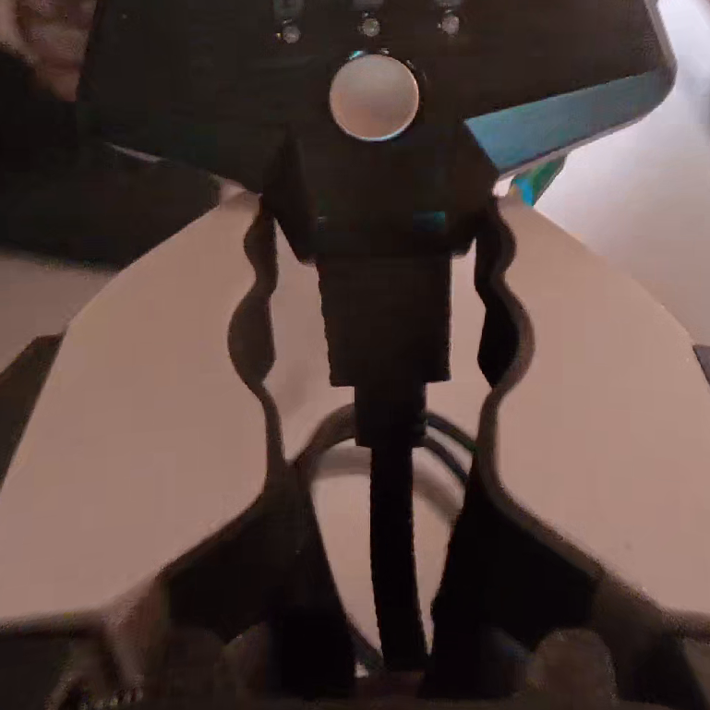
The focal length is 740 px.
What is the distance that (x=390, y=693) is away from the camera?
0.244m

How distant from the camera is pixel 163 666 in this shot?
6.4 cm

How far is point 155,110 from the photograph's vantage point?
0.383 feet

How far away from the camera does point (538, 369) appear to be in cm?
8.9

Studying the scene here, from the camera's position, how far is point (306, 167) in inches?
4.50

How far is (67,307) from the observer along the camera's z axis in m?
0.277

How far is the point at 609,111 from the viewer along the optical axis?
11.3 cm

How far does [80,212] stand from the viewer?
279mm
